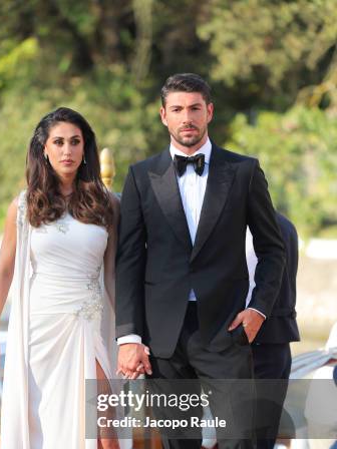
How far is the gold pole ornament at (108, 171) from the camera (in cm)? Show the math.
Edge pixels: (106, 147), (109, 190)
Actual size ≈ 17.9 cm
Apparent size = √((109 − 106)² + (190 − 147)²) = 43 px
Focal length ≈ 2240 px
Distance from the camera = focal length × actual size ÷ apparent size = 2240 × 17.9 ÷ 43 = 932.5 cm
